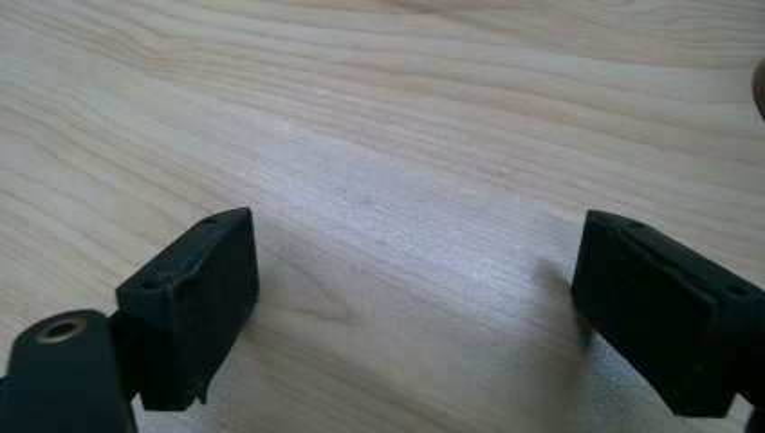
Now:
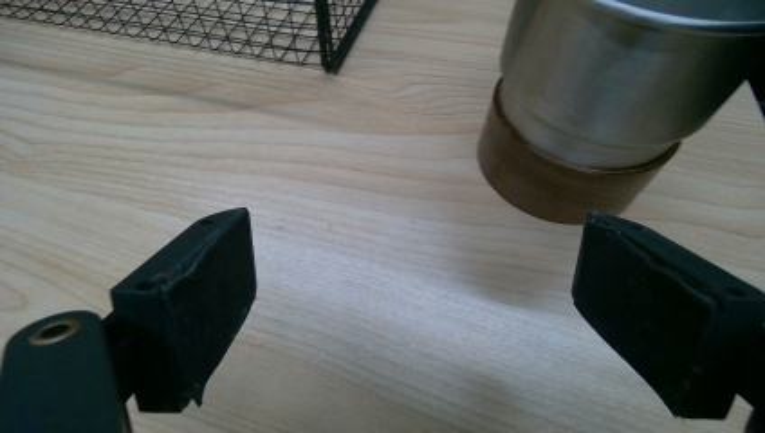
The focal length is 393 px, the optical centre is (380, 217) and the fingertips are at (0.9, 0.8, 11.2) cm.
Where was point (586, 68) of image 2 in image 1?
out of view
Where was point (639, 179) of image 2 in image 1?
out of view
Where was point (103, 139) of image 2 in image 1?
[251, 38]
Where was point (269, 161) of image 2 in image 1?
[471, 83]
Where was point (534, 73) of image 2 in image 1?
out of view
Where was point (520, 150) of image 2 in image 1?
out of view
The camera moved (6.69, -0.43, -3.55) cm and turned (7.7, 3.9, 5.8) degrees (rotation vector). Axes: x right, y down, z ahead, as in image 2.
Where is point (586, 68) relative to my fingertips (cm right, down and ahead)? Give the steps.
Same point in image 1: out of view, so can't triangulate
Estimated depth ~ 10.6 cm
Right of the camera = (x - centre x) * depth / focal length = (586 - 380) * 10.6 / 393 = 5.6 cm
Down from the camera = (y - centre y) * depth / focal length = (68 - 217) * 10.6 / 393 = -4.0 cm
Offset = (right, down, depth) - fingertips = (5.6, -4.0, 10.6) - (0.9, 0.8, 11.2) = (4.7, -4.8, -0.6) cm
Between the fingers? no
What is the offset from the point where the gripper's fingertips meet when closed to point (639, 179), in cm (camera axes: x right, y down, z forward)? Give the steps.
Same point in image 1: out of view, so can't triangulate
Estimated depth ~ 13.6 cm
Right of the camera = (x - centre x) * depth / focal length = (639 - 380) * 13.6 / 393 = 9.0 cm
Down from the camera = (y - centre y) * depth / focal length = (179 - 217) * 13.6 / 393 = -1.3 cm
Offset = (right, down, depth) - fingertips = (9.0, -1.3, 13.6) - (0.9, 0.8, 11.2) = (8.1, -2.1, 2.4) cm
Between the fingers? no
